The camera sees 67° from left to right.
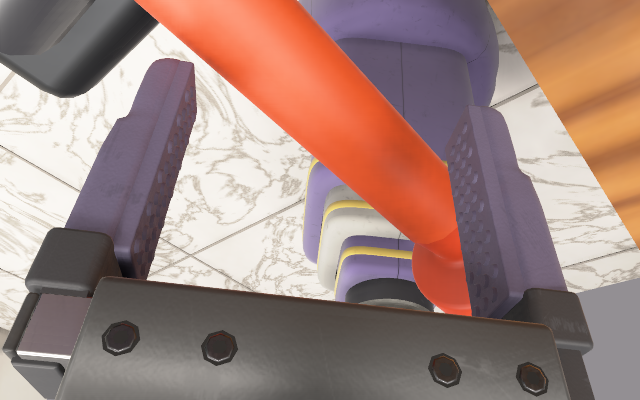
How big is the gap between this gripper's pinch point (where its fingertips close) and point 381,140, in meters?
0.02

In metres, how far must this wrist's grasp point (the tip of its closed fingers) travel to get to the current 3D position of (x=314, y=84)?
0.008

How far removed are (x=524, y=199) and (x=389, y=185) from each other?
0.05 m

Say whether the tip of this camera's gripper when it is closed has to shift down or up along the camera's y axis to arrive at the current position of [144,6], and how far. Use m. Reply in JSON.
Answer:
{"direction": "up", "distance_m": 0.020}

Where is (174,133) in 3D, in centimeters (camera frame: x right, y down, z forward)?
(-3.2, -1.5, 10.7)

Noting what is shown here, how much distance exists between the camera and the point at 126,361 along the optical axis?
0.06 m

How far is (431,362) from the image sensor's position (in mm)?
68

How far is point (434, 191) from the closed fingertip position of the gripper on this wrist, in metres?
0.05

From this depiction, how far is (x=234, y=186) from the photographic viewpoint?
1496 millimetres

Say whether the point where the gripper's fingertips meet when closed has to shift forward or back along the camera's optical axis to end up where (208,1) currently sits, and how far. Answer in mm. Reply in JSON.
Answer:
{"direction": "back", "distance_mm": 21}

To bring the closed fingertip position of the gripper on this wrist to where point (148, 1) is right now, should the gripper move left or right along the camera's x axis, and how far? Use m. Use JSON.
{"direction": "left", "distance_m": 0.041}

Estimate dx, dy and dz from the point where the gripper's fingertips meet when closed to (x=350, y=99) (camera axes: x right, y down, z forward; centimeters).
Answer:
(0.6, -0.3, 0.2)

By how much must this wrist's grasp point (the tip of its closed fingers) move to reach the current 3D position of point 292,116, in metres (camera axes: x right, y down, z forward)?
(-0.010, 0.002, 0.001)

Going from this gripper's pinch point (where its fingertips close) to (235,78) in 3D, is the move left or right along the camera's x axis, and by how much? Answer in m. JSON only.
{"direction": "left", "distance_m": 0.024}

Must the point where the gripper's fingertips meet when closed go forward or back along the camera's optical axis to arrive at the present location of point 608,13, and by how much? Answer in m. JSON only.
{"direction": "forward", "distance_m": 0.068}

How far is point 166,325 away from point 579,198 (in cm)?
154.7

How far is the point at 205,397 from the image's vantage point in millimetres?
61

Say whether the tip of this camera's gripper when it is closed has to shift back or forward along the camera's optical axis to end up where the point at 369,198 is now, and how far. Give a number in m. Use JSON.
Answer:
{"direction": "forward", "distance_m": 0.027}

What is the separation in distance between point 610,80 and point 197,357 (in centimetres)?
22.8

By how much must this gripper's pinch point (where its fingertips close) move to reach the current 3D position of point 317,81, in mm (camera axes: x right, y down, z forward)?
(-3, -6, -4)
